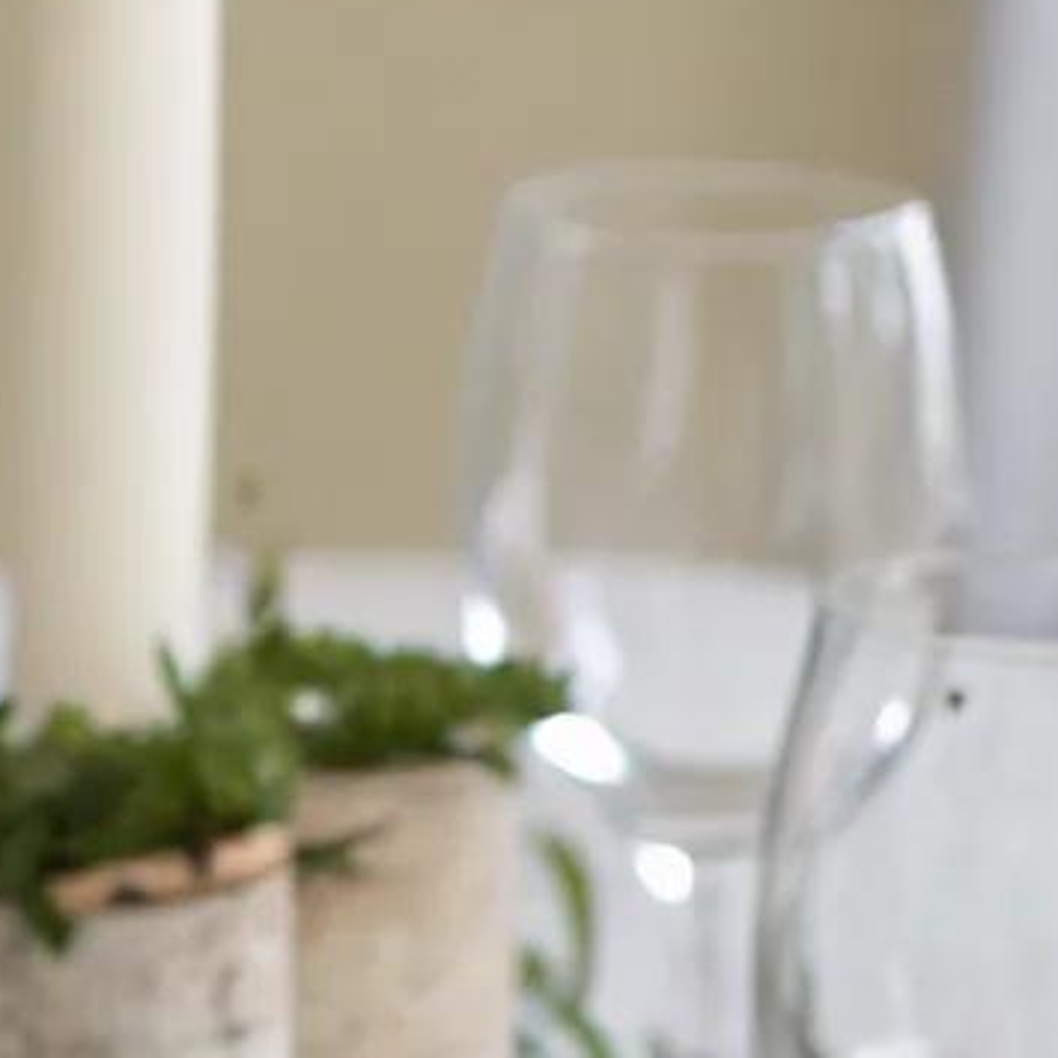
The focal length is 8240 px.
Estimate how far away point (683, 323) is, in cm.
146.0
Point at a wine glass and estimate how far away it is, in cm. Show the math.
Pixel: (695, 490)
Edges: (669, 1029), (731, 168)
Size in the image = √((731 − 669)² + (1029 − 168)²) = 863 px
True size ≈ 15.4 cm
Distance = focal length × true size / size in the image = 8240 × 15.4 / 863 = 147.0 cm
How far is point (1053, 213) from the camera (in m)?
3.350
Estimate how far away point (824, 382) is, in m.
1.458
